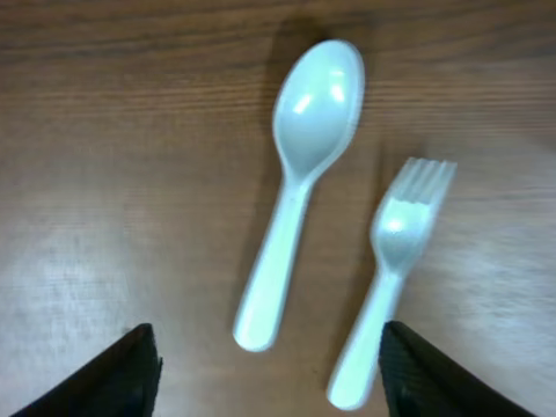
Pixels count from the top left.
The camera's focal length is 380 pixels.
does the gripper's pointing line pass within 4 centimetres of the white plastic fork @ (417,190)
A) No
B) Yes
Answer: A
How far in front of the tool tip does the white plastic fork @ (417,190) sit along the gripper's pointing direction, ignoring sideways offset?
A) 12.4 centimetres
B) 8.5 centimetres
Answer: B
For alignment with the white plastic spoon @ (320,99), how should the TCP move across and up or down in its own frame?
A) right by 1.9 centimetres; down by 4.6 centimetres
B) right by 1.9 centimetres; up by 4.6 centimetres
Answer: B
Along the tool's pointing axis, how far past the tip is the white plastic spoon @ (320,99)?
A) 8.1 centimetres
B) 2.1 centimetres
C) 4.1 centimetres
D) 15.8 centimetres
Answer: A
